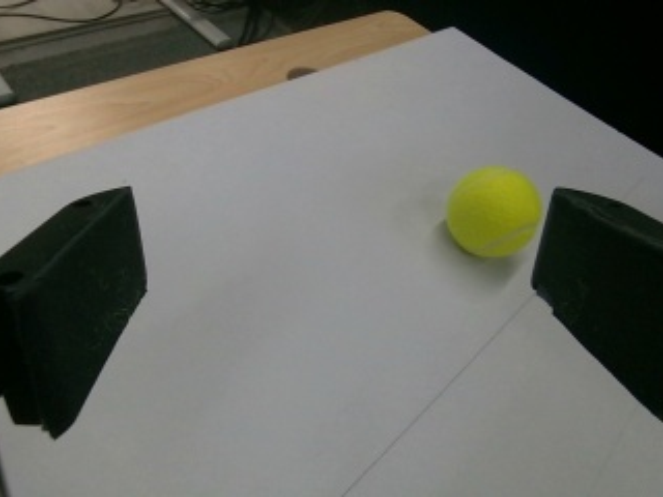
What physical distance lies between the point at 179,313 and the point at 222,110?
0.210 metres

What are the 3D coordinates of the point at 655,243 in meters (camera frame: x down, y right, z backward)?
(-0.001, 0.049, -0.071)

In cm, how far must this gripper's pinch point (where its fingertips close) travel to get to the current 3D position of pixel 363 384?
18.2

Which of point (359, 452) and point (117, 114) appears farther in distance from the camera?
point (117, 114)

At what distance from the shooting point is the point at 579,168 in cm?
47.1

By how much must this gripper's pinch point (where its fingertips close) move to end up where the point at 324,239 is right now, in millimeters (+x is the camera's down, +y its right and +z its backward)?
(-2, -5, -223)

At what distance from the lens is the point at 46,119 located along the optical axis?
1.233 ft

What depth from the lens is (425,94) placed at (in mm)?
494

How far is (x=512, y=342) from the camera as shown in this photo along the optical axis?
0.313m

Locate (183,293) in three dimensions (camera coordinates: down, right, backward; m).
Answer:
(0.028, -0.093, -0.277)

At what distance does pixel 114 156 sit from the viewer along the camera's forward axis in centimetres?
33.7

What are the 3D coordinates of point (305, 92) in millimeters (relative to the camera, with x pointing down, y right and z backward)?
(-155, -26, -444)

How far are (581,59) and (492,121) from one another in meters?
0.570

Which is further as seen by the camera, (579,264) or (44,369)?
(579,264)

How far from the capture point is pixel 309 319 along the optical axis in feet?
0.935

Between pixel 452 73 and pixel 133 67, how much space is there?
140.2 cm

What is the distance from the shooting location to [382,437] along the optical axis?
25.0 cm

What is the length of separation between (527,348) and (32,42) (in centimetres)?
187.7

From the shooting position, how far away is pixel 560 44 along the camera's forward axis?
3.096 feet

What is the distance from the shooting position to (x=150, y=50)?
165.3cm

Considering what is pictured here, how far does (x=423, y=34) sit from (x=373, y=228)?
413 millimetres

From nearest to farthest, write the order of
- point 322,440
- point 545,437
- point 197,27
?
point 322,440 < point 545,437 < point 197,27

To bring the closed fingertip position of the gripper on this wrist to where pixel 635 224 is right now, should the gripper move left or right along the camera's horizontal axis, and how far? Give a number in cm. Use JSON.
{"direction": "right", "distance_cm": 5.1}

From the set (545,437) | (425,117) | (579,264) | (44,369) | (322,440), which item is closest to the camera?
(44,369)

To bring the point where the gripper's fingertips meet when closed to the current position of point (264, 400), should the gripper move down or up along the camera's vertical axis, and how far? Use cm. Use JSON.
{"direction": "down", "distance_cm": 8.9}

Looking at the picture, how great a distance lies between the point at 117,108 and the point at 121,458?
316mm

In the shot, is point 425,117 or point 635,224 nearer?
point 635,224
